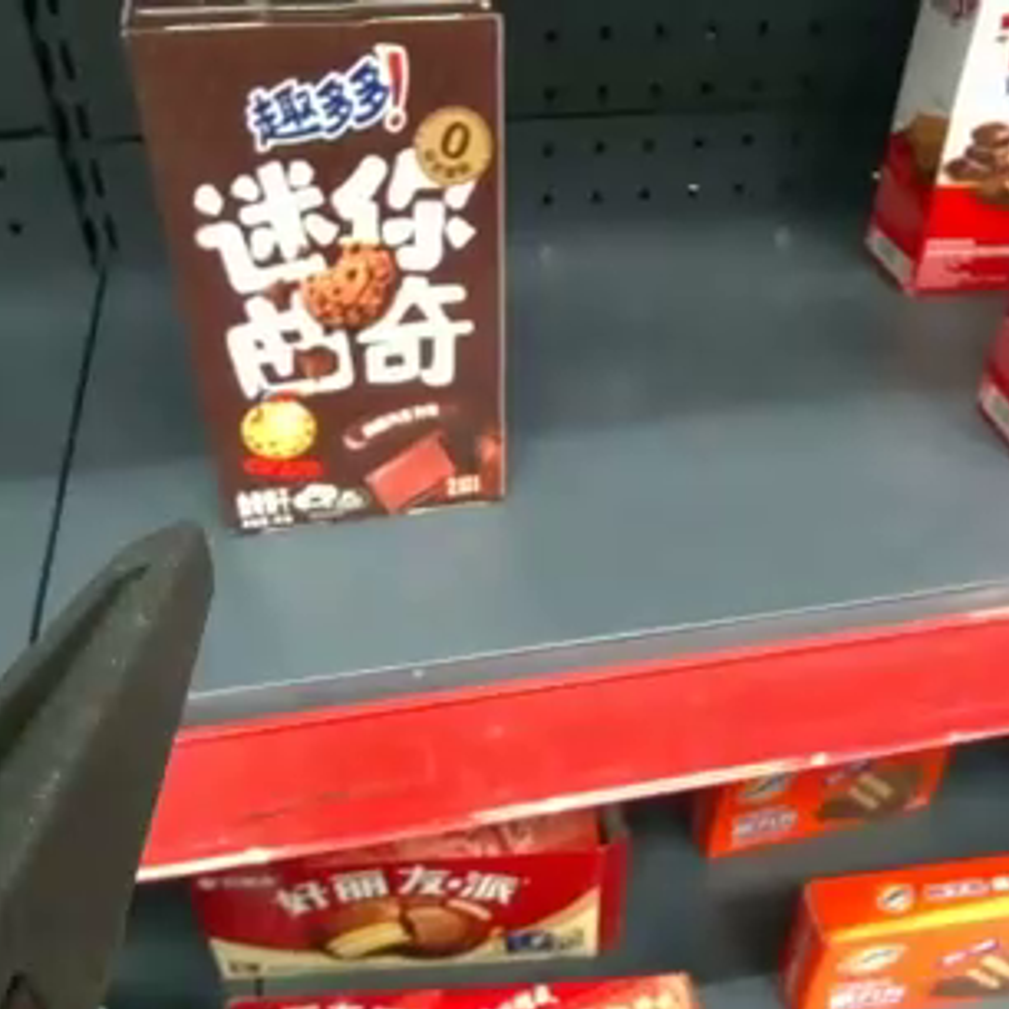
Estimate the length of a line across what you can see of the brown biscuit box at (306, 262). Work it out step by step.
Actual size ≈ 7.8 cm
Endpoints: (173, 265), (499, 260)
Size in the image = √((499 − 173)² + (265 − 260)²) = 326 px
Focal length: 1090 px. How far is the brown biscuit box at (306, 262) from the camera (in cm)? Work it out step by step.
Distance from the camera = focal length × actual size ÷ size in the image = 1090 × 7.8 ÷ 326 = 26.1 cm
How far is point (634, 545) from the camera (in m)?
0.293
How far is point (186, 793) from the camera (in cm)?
25.1
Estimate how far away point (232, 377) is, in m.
0.275
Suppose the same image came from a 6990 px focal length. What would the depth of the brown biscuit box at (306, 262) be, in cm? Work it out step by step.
Distance from the camera = focal length × actual size ÷ size in the image = 6990 × 7.8 ÷ 326 = 167.2 cm
